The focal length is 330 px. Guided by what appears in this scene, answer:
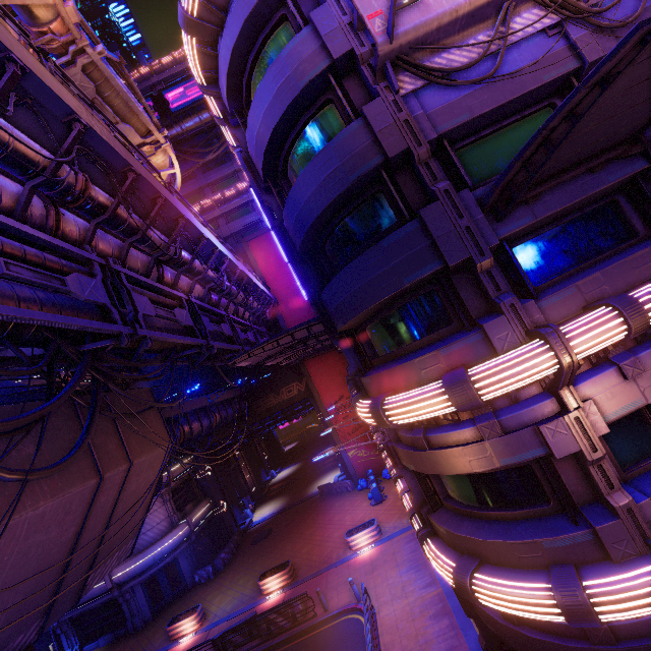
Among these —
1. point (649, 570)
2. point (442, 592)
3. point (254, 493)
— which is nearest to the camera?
point (649, 570)

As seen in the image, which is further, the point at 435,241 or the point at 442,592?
the point at 442,592

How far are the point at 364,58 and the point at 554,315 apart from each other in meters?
7.77

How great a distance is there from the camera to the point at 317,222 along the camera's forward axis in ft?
31.1

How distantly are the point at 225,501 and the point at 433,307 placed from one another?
34.5 meters

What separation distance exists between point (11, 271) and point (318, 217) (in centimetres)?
688

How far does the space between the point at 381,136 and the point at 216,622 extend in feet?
88.1

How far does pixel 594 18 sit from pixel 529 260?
6138 mm

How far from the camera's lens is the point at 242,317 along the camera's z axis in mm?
24172

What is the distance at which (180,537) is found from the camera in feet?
85.2

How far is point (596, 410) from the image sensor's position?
23.0 feet

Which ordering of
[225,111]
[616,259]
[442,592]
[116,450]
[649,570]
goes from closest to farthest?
[649,570] → [616,259] → [116,450] → [225,111] → [442,592]

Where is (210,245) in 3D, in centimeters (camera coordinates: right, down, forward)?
(-550, -380, 1551)

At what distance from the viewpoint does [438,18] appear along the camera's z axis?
7.31m

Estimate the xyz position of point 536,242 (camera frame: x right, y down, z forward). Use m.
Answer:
(5.42, -2.13, 8.35)

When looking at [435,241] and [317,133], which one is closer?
[435,241]

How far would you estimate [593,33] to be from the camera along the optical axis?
316 inches

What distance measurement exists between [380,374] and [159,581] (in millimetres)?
28248

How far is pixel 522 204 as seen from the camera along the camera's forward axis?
775cm

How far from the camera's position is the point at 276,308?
31828 mm

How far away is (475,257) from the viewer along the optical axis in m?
7.36

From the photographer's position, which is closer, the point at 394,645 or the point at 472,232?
the point at 472,232

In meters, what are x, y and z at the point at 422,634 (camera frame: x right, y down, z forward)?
(3.78, 12.00, 12.66)
